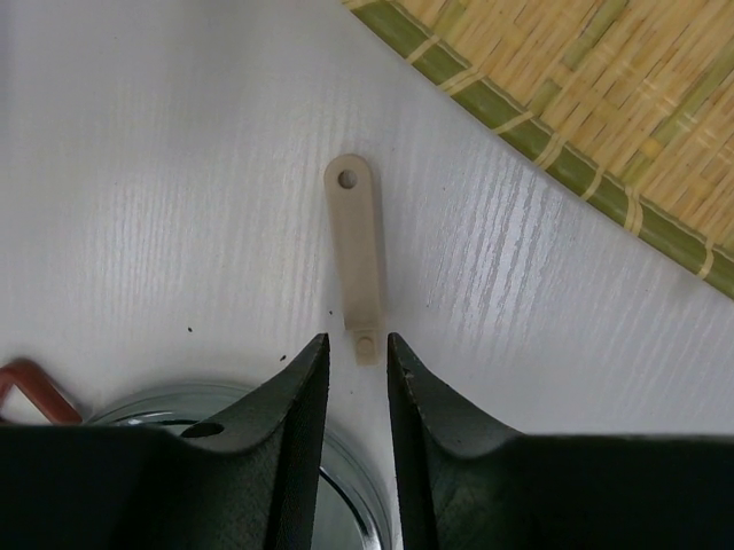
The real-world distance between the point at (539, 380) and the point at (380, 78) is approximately 11.7cm.
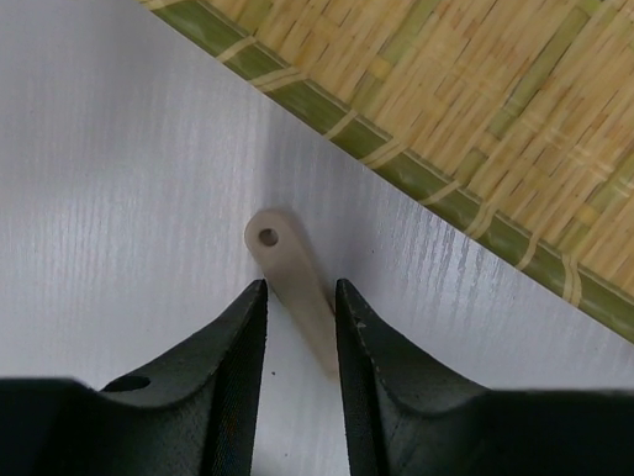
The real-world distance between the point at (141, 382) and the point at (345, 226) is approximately 8.5cm.
